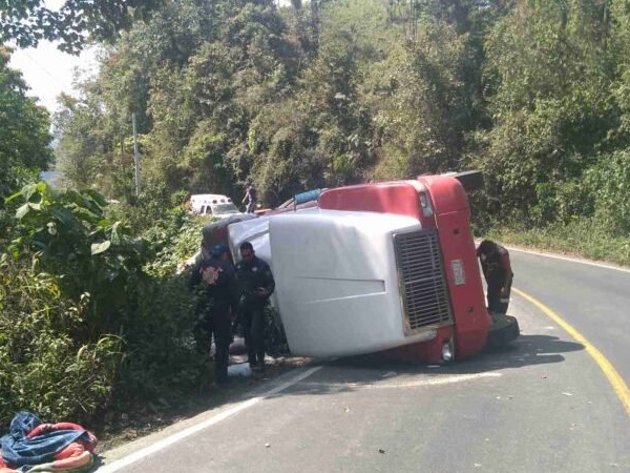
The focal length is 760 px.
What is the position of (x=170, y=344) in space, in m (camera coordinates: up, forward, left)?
(-1.14, 8.03, 1.53)

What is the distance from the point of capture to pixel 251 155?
42539 millimetres

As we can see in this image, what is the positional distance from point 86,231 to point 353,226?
9.36 ft

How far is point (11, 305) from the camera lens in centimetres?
717

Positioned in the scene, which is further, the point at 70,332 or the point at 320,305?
the point at 320,305

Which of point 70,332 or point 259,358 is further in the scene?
point 259,358

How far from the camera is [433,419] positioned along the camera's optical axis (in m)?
6.65

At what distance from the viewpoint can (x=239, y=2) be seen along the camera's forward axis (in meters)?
53.7

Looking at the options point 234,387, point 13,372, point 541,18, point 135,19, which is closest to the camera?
point 13,372

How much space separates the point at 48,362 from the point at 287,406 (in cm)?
221

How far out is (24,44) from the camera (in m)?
12.0

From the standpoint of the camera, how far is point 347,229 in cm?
849

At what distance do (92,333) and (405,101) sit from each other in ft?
87.0

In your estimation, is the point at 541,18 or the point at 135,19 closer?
the point at 135,19

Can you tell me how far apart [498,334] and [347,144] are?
2905 centimetres

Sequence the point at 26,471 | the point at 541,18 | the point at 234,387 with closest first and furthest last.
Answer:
the point at 26,471 < the point at 234,387 < the point at 541,18

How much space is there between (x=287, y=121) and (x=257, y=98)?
14.0ft

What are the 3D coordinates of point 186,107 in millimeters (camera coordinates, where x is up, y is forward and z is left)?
(8015, 47392, 8015)

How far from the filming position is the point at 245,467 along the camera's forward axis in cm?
561

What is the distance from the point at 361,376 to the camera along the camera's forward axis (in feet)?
27.6

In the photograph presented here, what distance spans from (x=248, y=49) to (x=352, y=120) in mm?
12831

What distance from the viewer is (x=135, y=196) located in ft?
66.8

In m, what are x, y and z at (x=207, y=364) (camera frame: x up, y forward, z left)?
(-1.38, 8.21, 1.16)
